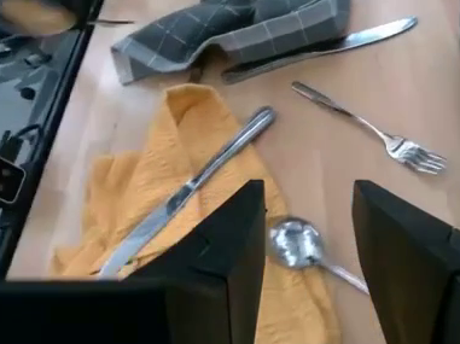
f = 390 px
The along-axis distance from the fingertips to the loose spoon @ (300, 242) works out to 159 millimeters.
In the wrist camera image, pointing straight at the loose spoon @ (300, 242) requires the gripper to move down.
